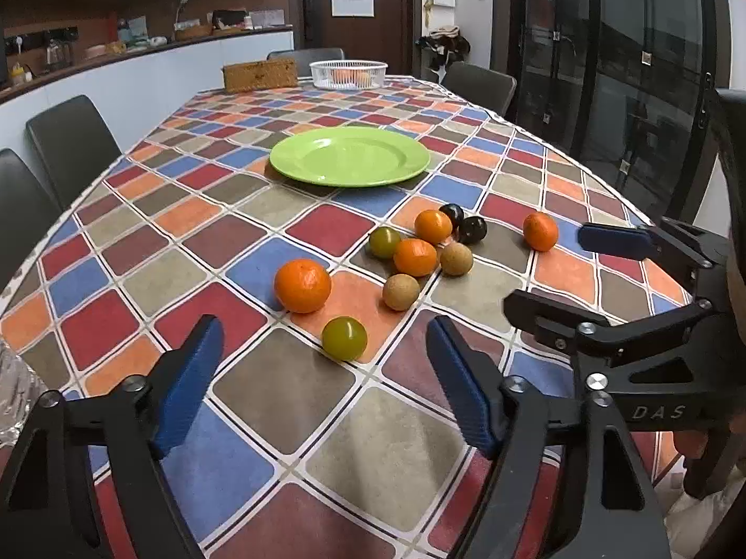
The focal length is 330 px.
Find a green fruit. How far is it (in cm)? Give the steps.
Position in the image: (344, 338)
Edges: (320, 339), (368, 339)
Apparent span = 368 - 320 = 48 px
Physical span ≈ 3.0 cm
Depth = focal length · physical span / apparent span = 330 · 3.0 / 48 = 20.6 cm
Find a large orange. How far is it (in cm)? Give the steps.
Position in the image: (302, 286)
Edges: (274, 286), (332, 286)
Apparent span = 332 - 274 = 58 px
Physical span ≈ 4.0 cm
Depth = focal length · physical span / apparent span = 330 · 4.0 / 58 = 22.8 cm
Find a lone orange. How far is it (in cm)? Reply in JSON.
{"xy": [541, 232], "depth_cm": 26.0}
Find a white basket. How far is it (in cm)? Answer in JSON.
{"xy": [348, 74], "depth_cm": 89.0}
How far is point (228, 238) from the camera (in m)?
0.310
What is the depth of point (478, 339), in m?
0.200
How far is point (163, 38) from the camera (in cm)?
175.1
